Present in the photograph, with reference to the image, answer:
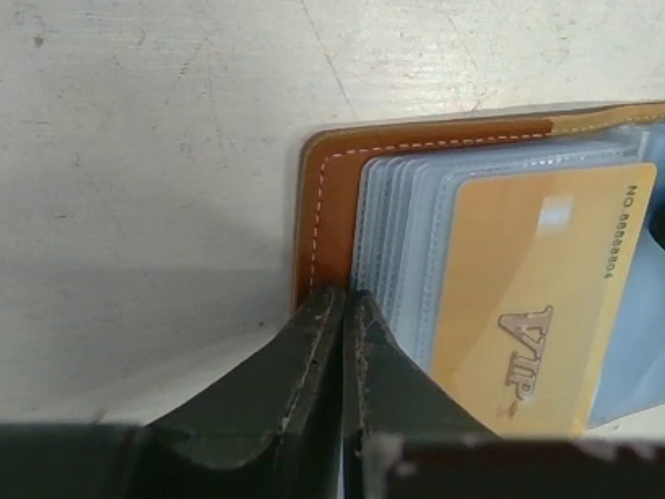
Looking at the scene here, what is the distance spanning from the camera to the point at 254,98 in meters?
0.124

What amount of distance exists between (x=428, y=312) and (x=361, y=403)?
2.80 inches

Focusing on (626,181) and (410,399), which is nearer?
(410,399)

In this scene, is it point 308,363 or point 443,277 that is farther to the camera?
point 443,277

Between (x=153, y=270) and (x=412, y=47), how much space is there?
2.54 inches

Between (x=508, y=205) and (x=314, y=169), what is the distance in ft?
0.142

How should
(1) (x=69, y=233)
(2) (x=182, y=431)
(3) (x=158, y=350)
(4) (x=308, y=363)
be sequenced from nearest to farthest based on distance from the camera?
(2) (x=182, y=431) < (4) (x=308, y=363) < (1) (x=69, y=233) < (3) (x=158, y=350)

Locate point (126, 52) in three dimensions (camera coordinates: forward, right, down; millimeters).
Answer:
(111, -32, -31)

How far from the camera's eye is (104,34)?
10.8cm

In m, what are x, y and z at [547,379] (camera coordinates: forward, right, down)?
(0.183, 0.056, 0.034)

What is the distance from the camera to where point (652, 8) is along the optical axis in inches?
6.09

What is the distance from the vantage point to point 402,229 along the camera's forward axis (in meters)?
0.141

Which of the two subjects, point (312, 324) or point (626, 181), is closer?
point (312, 324)

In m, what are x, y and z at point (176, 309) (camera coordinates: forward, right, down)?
(0.140, -0.030, 0.012)

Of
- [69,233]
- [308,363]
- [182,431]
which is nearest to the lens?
[182,431]

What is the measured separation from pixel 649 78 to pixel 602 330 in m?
0.065

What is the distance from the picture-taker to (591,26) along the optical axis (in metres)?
0.149

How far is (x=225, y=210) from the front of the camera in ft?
0.438

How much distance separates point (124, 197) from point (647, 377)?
0.559 feet

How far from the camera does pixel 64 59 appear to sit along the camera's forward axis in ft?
0.353

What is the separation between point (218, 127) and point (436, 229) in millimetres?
49

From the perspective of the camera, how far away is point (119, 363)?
0.140 m

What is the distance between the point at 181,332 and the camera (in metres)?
0.143
